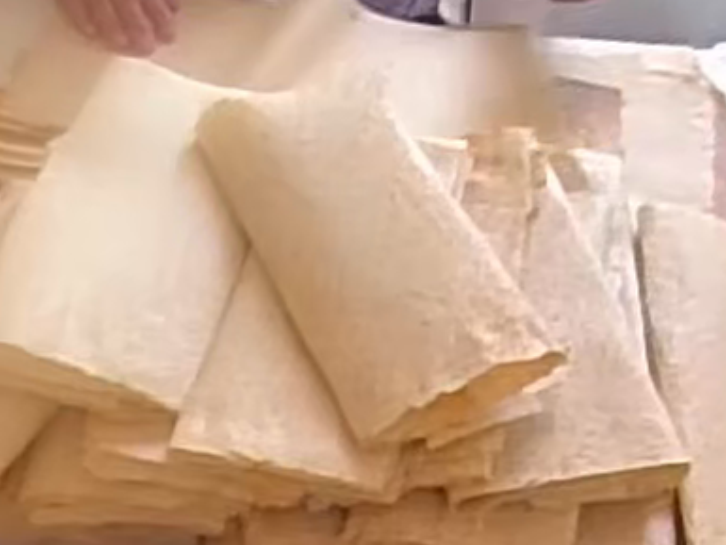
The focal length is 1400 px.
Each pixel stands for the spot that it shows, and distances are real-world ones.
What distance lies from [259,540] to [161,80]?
316mm

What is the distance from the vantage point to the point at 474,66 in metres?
1.212

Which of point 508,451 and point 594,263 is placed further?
point 594,263

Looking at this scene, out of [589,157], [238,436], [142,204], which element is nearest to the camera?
[238,436]

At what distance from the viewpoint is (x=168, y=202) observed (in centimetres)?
79.4

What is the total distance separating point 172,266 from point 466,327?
0.564ft

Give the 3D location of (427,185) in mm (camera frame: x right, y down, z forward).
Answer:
(34, -46, 755)

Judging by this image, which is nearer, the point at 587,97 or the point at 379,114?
the point at 379,114

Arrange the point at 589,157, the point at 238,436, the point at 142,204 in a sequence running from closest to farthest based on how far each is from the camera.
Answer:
the point at 238,436 → the point at 142,204 → the point at 589,157

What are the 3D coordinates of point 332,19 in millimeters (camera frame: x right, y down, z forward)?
(-26, -219, 1214)

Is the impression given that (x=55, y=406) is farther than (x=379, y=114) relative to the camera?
No

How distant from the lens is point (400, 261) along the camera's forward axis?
2.394 feet

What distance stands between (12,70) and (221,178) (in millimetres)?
389

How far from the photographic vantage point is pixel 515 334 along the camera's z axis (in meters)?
0.682

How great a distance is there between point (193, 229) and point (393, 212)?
11.5 cm

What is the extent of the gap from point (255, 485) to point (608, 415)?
0.175 m

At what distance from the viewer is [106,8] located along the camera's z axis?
1.162 metres

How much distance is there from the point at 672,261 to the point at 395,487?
262mm

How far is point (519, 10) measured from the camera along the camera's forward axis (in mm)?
1876

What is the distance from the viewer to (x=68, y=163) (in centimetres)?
80.2

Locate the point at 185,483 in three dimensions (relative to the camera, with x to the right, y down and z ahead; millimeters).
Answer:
(-85, 102, 675)

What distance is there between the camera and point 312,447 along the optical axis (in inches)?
26.43

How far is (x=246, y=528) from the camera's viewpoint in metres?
0.695
